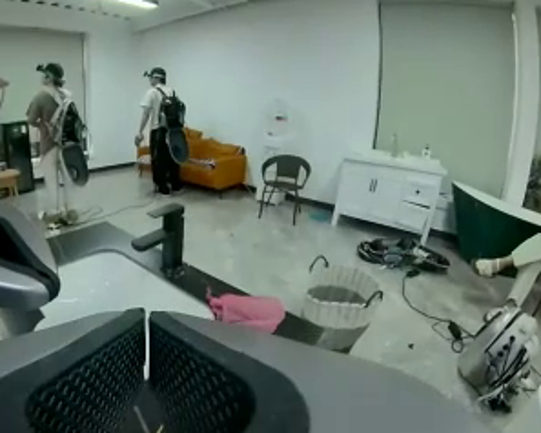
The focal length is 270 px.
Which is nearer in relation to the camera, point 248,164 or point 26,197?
point 26,197

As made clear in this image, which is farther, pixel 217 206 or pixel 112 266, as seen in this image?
pixel 217 206

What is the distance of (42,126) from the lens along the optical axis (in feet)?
5.783

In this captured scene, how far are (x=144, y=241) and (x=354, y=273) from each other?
129.6 centimetres

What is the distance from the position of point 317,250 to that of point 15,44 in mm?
4678

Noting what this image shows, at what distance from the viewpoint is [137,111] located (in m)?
4.351

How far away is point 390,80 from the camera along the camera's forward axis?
3.074 metres

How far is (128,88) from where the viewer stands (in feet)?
13.322

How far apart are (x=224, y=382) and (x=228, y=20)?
14.002 ft

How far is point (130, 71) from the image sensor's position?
13.140 ft

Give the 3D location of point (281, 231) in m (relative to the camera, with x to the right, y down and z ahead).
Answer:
(0.109, 0.153, 2.891)

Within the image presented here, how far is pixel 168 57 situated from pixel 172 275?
432.2 cm

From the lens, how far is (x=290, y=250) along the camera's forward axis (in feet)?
8.481

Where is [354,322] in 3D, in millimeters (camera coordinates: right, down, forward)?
(389, 466, 1300)

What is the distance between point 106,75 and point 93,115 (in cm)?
75.5

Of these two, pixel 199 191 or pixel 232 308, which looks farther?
pixel 199 191

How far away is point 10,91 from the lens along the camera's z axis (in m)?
2.351

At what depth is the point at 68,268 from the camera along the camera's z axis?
599 mm

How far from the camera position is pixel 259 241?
8.683ft

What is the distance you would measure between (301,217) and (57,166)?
2.683m

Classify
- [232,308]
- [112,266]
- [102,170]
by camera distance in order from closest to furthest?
[232,308] → [112,266] → [102,170]

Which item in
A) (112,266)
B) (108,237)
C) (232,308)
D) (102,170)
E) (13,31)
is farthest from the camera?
(102,170)

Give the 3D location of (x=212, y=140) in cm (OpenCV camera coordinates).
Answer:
(-79.9, -109.7, 390.0)
